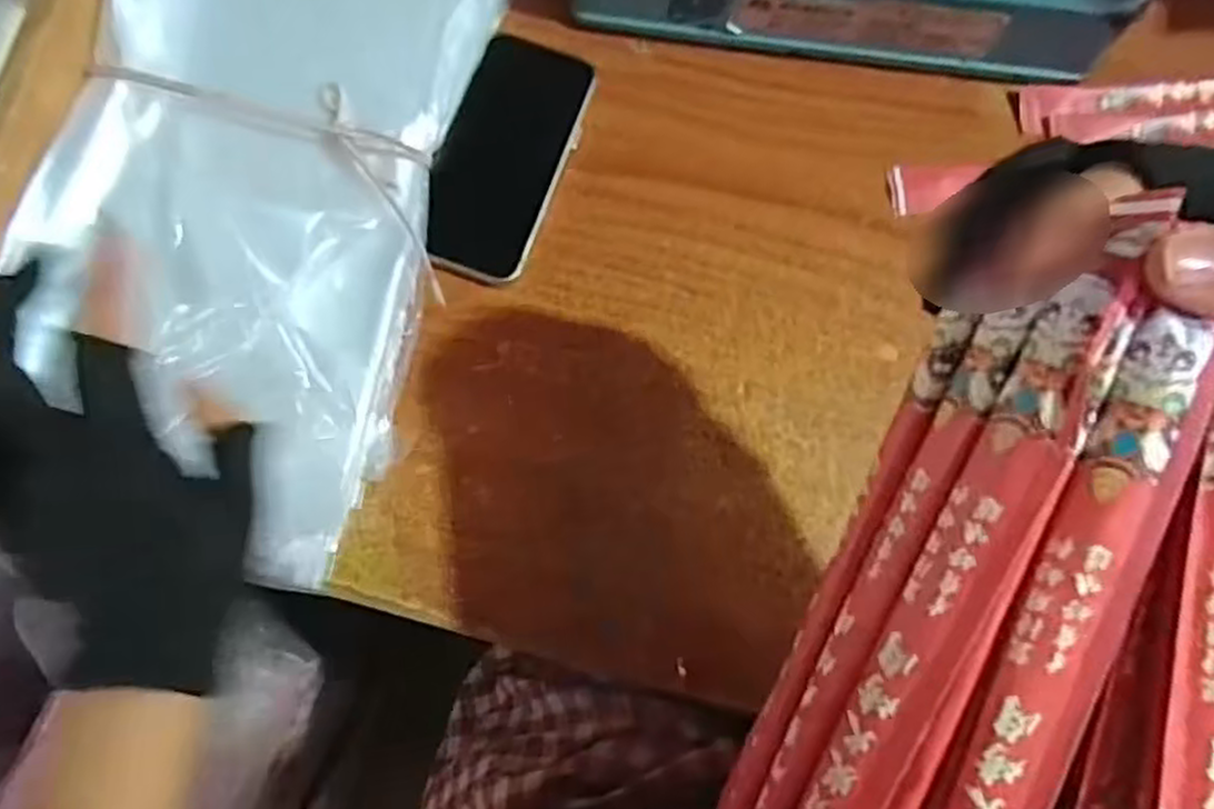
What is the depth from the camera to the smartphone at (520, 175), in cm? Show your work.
Edge pixels: (550, 47), (455, 274)
Actual size across the line of sight ~ 14.5 cm
Size in the image = sqrt((550 - 455)**2 + (274 - 47)**2) = 246 px
Focal length ~ 820 px
Distance from the camera = focal length * actual size / size in the image = 820 * 14.5 / 246 = 48.3 cm
